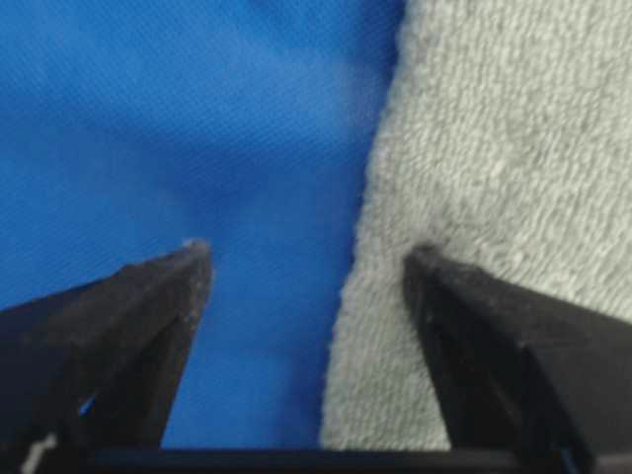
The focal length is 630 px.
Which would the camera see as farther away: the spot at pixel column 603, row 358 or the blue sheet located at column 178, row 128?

blue sheet located at column 178, row 128

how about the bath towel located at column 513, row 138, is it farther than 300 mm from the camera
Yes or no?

no

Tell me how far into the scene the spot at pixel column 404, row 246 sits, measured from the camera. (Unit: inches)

6

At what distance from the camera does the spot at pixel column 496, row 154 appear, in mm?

149

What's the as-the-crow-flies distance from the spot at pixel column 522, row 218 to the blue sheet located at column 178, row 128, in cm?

9

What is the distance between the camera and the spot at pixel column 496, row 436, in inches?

5

